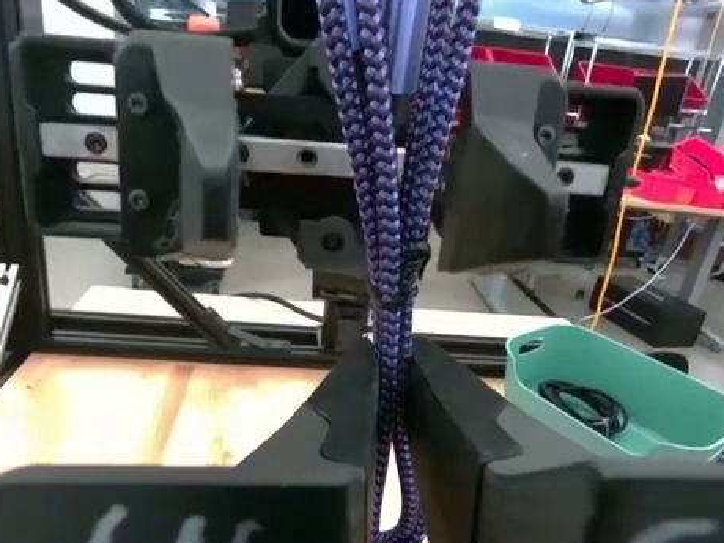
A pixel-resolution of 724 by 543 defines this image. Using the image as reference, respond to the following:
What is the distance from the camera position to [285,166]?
0.149 metres

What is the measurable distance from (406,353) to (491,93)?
70 mm

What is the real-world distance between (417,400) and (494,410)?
0.049ft

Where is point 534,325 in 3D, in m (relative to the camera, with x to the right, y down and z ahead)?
(0.258, 0.080, 0.778)

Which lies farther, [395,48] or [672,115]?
[672,115]

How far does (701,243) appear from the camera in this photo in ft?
9.449

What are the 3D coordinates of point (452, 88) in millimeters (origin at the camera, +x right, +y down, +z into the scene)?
(14, -28, 80)

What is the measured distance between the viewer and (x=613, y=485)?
0.035 metres

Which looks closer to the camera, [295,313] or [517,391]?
[517,391]

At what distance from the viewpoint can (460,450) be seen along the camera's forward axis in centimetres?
6.4

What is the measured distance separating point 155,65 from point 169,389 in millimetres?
454

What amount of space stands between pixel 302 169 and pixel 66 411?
0.437 metres

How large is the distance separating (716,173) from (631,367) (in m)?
2.414

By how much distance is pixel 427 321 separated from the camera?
0.733 metres

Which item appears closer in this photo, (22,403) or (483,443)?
(483,443)

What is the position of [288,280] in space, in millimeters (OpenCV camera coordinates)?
(-420, 54, 2878)

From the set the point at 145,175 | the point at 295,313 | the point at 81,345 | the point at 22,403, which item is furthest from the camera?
the point at 295,313

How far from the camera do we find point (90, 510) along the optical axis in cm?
3.4

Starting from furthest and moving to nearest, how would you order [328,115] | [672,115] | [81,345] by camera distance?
1. [672,115]
2. [81,345]
3. [328,115]

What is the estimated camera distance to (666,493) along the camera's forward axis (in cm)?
3.6

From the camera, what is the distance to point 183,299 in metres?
0.545

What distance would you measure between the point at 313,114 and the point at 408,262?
0.255ft

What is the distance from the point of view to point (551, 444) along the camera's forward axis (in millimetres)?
63
